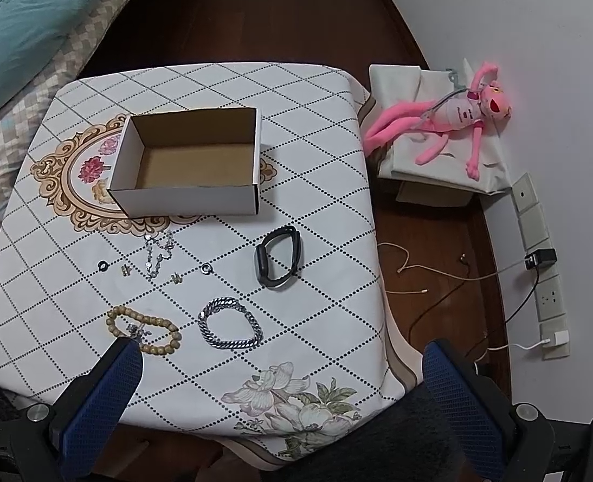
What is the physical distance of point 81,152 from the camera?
0.444 metres

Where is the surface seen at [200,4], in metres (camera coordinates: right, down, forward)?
(-0.476, -1.219, 1.353)

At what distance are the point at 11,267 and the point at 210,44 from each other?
1.218m

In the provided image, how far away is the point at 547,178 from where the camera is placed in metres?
0.600

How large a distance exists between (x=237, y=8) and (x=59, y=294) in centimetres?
156.5

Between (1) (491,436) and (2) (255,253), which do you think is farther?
(2) (255,253)

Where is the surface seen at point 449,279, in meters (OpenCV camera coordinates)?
(0.438, 0.109, 0.884)

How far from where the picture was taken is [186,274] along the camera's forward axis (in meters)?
0.386

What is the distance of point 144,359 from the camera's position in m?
0.342

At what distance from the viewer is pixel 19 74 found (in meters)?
0.431

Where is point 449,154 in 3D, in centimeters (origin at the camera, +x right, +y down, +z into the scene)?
(41.7, -23.5, 82.0)

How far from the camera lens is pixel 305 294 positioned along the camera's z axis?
15.31 inches

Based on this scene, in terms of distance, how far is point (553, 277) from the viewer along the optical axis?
0.584 meters

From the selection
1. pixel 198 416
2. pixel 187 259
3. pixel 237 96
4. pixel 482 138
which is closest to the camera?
pixel 198 416

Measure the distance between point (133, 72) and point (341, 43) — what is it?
1.059 m

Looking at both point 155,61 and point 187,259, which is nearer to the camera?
point 187,259

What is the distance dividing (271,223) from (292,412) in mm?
230

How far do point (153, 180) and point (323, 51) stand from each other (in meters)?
1.118

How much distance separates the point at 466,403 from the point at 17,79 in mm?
794

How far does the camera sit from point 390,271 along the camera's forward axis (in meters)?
0.879

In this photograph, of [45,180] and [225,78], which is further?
[225,78]

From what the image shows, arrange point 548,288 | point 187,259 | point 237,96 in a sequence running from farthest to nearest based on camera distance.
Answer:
point 548,288, point 237,96, point 187,259

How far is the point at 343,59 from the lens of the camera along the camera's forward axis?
1.227 metres
